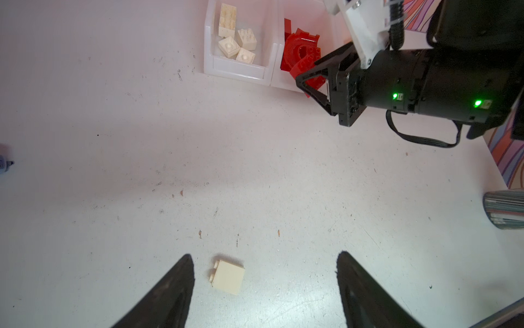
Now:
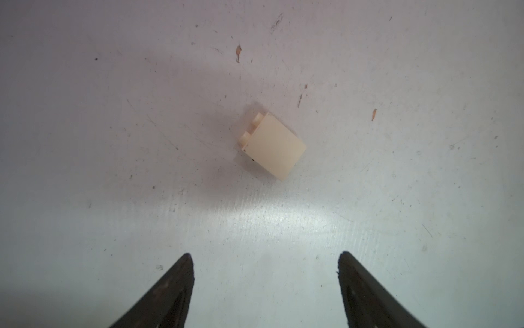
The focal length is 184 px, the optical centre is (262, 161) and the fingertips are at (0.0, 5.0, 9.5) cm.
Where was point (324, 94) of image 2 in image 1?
[249, 234]
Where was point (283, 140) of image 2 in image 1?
[232, 272]
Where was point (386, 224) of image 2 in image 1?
[313, 294]
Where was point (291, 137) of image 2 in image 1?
[236, 268]
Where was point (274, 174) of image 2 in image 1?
[232, 293]
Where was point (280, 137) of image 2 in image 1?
[230, 271]
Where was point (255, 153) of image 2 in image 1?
[218, 285]
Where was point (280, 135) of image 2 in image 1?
[229, 269]
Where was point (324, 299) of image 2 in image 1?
out of view
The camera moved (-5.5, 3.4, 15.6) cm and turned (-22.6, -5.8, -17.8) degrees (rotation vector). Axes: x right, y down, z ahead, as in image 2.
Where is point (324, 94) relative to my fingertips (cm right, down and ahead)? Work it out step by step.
Same point in image 1: (249, 234)
Lens distortion: small
With the camera's turn undone = (249, 234) rotated by (22.6, 5.8, 17.8) degrees = (259, 155)
Shift in x = 259 - 324 = -65 px
Pixels from centre = 259 - 262 = -3 px
Depth = (focal length * move right - pixels from centre * move ahead) / shift = (184 * (-5.5) - (-3) * 15.6) / (-65) = (-1012 - (-46.8)) / (-65) = -965.2 / (-65) = 14.8 cm
Right of the camera ~ 5.0 cm
Down from the camera ~ -5.1 cm
Offset = (right, down, depth) - fingertips = (5.0, -5.1, 14.8) - (0.0, 5.0, 9.5) = (5.0, -10.1, 5.3) cm
If I closed now, would that point be between the fingertips? no
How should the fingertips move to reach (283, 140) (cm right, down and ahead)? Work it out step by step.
Same point in image 1: (232, 272)
Lens distortion: small
With the camera's turn undone = (232, 272) rotated by (22.6, 5.8, 17.8) degrees = (236, 179)
Shift in x = 236 - 283 = -47 px
Pixels from centre = 236 - 262 = -26 px
Depth = (focal length * move right - pixels from centre * move ahead) / shift = (184 * (-5.5) - (-26) * 15.6) / (-47) = (-1012 - (-405.6)) / (-47) = -606.4 / (-47) = 12.9 cm
Right of the camera ~ 1.5 cm
Down from the camera ~ -1.3 cm
Offset = (right, down, depth) - fingertips = (1.5, -1.3, 12.9) - (0.0, 5.0, 9.5) = (1.5, -6.3, 3.4) cm
If I closed now, would that point be between the fingertips? no
